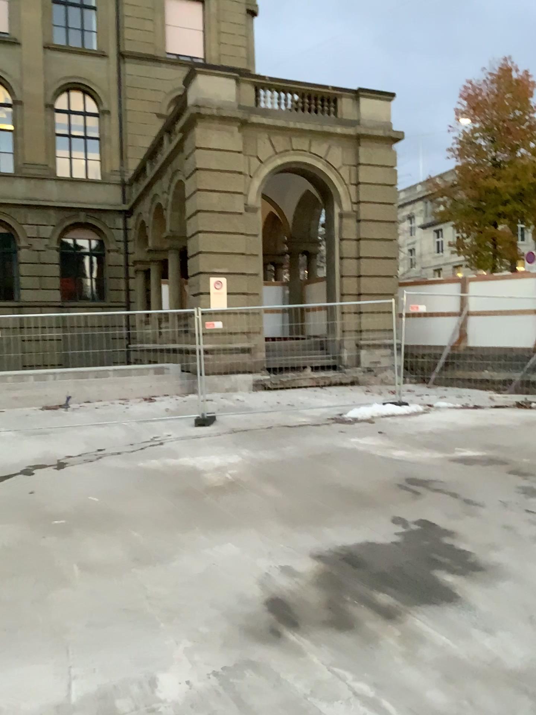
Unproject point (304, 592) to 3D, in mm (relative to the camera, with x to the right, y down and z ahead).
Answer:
(216, 1399, 3426)

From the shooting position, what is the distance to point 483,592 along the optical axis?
3.33 metres

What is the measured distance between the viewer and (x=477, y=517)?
4.59 meters

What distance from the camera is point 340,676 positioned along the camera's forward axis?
260 cm

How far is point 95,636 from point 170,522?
175cm

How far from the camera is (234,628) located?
9.98 feet

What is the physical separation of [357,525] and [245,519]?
2.93 ft

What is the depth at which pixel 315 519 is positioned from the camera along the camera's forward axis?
4707mm

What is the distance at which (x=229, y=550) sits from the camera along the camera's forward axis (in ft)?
13.6

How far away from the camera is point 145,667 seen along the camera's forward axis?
2721 millimetres

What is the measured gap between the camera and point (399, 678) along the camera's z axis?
8.39ft

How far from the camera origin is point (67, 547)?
430 centimetres

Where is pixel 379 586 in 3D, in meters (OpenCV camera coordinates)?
(0.66, 1.38, 3.45)

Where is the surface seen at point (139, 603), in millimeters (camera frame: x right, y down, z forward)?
(-724, 1443, 3377)
